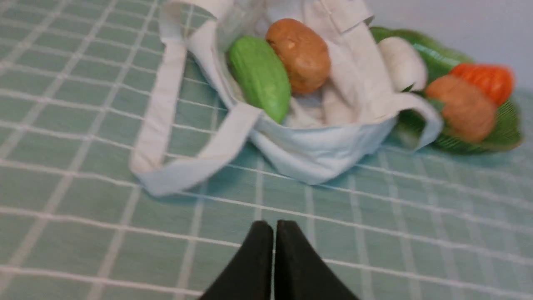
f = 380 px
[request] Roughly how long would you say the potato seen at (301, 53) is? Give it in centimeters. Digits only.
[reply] 8.6
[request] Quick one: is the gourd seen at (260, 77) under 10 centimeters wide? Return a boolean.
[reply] true
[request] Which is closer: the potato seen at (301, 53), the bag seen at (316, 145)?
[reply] bag
